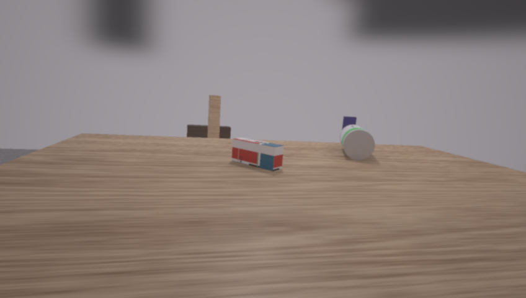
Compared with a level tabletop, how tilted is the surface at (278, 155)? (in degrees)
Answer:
90 degrees
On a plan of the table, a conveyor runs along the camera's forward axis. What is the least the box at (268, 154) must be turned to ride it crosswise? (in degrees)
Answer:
38 degrees
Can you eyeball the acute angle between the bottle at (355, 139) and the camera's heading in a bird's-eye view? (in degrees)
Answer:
10 degrees
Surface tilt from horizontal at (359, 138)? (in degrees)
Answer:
90 degrees
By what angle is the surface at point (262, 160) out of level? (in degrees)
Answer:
90 degrees
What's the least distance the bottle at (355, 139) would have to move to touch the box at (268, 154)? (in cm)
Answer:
16.2 cm
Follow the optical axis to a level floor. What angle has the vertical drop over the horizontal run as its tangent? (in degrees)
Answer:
10 degrees
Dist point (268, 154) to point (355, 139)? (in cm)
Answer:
19.9 cm
